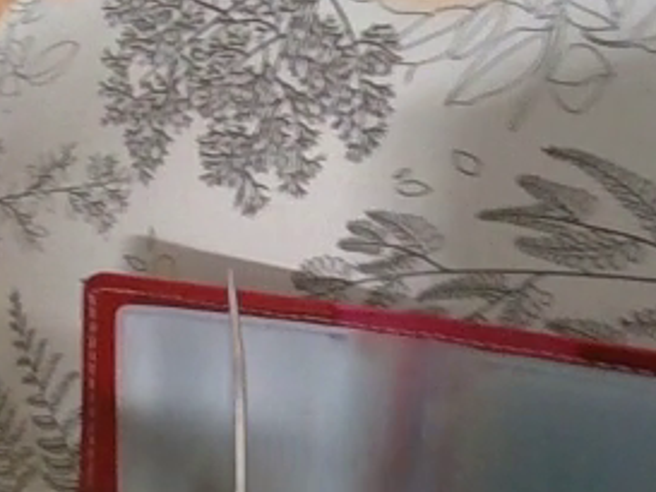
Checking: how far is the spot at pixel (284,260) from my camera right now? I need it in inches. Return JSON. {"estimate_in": 6.9}
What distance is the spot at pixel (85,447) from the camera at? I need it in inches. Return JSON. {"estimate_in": 7.4}
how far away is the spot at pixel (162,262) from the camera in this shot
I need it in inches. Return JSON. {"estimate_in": 7.7}
